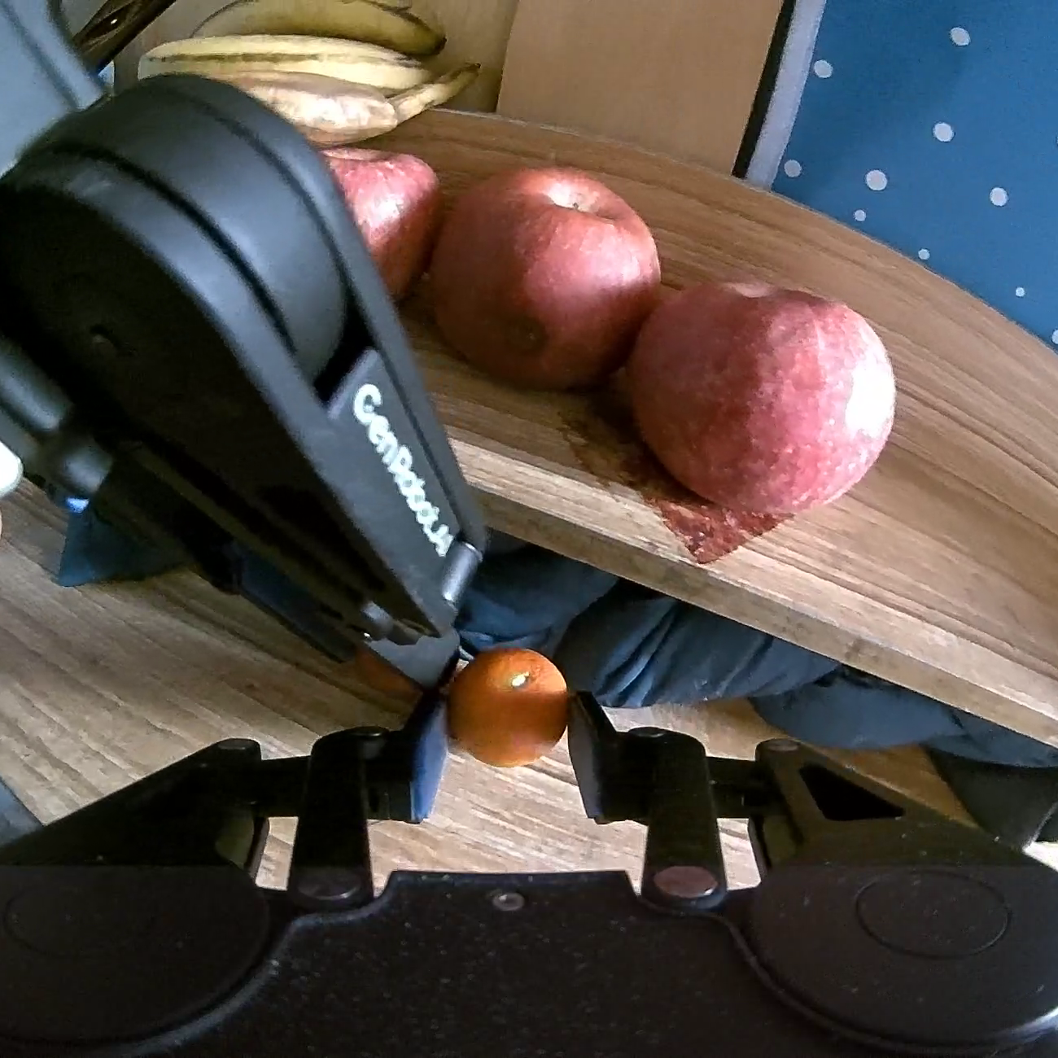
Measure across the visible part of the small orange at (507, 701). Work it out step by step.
True size ≈ 2.8 cm
Endpoints: (507, 648), (507, 766)
Size in pixels = 766 − 648 = 118 px
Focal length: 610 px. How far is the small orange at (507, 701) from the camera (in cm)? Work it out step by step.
Distance from the camera = focal length × true size ÷ size in pixels = 610 × 2.8 ÷ 118 = 14.5 cm
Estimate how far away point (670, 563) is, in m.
0.139
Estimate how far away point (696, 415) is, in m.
0.128
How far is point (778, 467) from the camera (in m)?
0.125
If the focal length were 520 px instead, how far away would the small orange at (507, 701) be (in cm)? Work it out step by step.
Distance from the camera = focal length × true size ÷ size in pixels = 520 × 2.8 ÷ 118 = 12.3 cm
